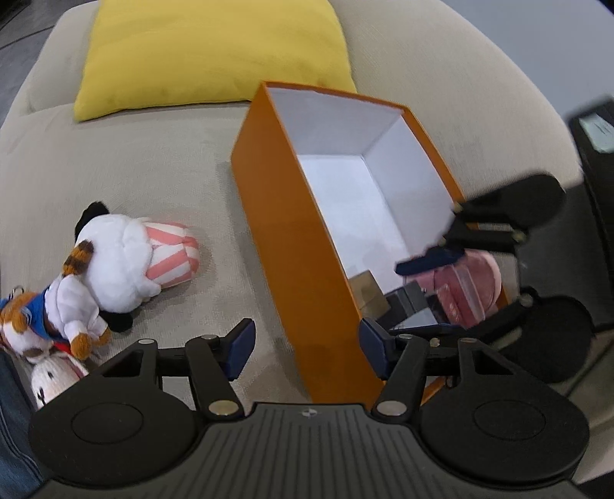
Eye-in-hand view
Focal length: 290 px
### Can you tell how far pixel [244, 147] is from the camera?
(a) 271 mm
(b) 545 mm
a

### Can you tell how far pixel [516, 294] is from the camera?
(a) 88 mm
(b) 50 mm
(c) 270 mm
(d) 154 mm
c

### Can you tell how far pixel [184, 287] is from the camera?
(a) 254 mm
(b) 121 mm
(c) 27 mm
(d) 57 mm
a

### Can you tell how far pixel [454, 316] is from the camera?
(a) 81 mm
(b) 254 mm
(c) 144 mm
b

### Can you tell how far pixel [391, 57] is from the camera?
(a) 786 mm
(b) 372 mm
b

